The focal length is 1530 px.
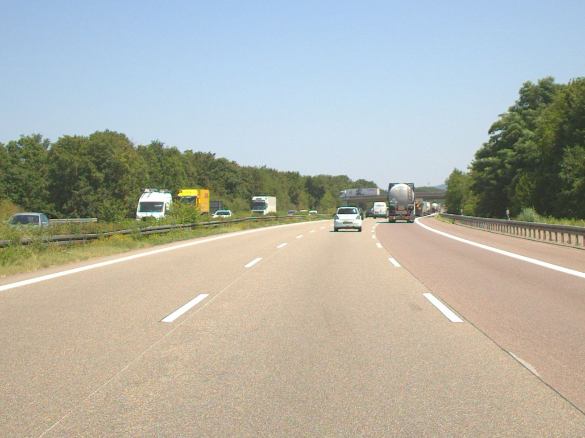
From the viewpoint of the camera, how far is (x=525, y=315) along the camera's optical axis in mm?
21128

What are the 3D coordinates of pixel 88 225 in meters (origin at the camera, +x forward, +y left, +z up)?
(49.92, 6.65, -0.22)

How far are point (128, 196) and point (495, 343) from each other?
150 ft

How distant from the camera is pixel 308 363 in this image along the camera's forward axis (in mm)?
14717

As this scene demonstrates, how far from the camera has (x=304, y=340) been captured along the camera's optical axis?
56.5ft

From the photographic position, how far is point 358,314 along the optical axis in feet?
68.7

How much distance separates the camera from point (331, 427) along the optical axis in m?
10.4

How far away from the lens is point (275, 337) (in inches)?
688

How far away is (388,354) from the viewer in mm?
15463

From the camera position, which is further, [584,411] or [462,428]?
[584,411]

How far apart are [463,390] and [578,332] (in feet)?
19.7

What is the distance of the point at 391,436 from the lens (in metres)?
10.0

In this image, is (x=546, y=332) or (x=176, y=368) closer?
(x=176, y=368)

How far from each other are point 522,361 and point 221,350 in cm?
318

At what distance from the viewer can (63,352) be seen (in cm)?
1571

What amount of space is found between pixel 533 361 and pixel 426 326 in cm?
426

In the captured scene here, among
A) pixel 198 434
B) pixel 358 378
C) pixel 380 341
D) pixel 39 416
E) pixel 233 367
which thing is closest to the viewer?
pixel 198 434

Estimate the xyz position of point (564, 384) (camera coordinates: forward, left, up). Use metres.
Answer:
(12.87, -2.30, -1.40)

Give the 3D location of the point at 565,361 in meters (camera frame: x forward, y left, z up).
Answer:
(14.92, -2.67, -1.39)

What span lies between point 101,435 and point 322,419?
1.68m

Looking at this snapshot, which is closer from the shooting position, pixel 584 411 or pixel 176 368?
pixel 584 411

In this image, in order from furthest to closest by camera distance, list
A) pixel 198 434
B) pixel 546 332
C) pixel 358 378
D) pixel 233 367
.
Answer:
pixel 546 332
pixel 233 367
pixel 358 378
pixel 198 434

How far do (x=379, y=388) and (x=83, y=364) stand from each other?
3.31 meters
